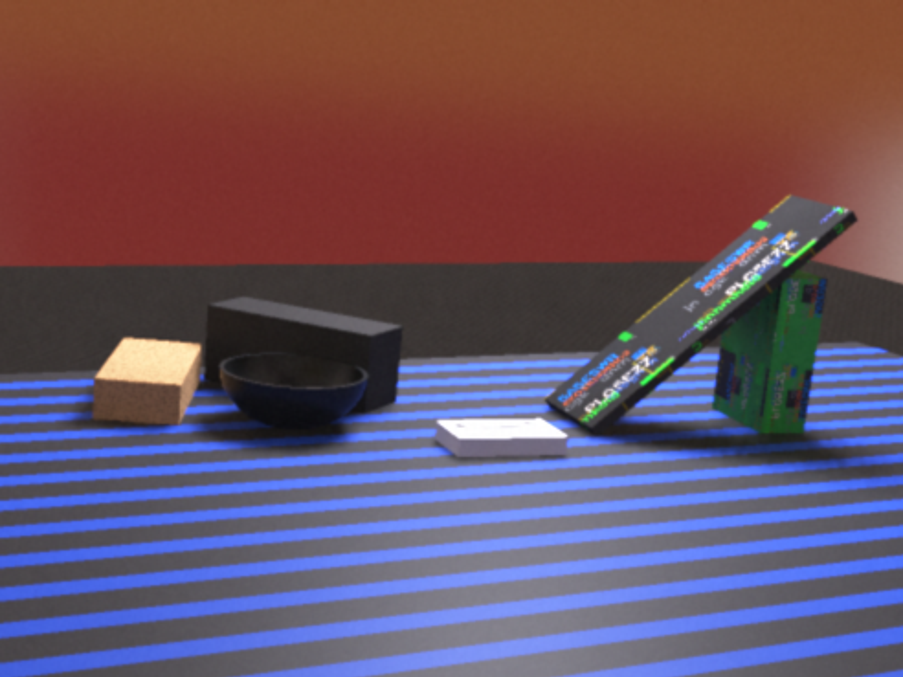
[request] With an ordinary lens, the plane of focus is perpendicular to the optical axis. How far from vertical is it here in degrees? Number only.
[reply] 12
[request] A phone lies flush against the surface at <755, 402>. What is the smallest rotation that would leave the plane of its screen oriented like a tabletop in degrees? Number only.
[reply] 89
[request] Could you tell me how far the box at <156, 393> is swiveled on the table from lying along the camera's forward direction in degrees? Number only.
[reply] 3
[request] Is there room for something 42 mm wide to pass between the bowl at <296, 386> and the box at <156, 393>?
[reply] Nope
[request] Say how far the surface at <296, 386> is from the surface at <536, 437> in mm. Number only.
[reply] 194
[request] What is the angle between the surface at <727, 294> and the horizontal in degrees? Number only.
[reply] 40
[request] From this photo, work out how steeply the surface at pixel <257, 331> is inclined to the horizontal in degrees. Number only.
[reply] 90
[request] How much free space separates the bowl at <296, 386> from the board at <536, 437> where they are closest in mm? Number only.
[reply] 57
